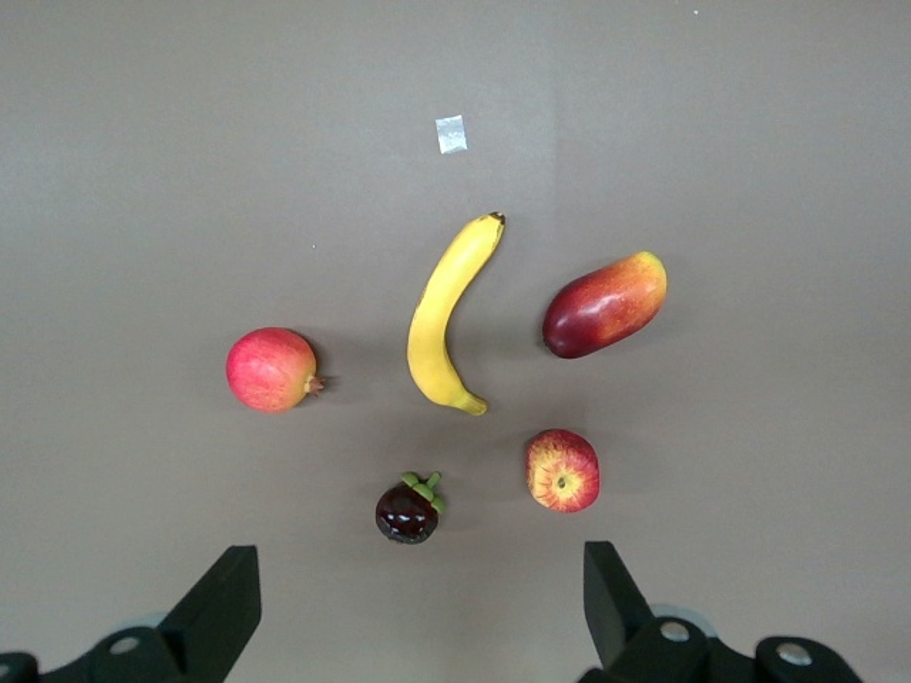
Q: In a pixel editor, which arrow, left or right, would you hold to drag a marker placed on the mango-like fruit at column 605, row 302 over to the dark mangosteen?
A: left
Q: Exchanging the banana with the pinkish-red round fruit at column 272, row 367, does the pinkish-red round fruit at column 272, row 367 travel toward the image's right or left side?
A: right
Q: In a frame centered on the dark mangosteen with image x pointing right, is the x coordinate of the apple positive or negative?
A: positive
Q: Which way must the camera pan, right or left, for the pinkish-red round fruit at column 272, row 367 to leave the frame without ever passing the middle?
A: right
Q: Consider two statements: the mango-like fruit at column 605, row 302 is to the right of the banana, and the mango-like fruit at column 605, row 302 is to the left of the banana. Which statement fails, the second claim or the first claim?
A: the second claim
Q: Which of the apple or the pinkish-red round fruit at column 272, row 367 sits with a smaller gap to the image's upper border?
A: the pinkish-red round fruit
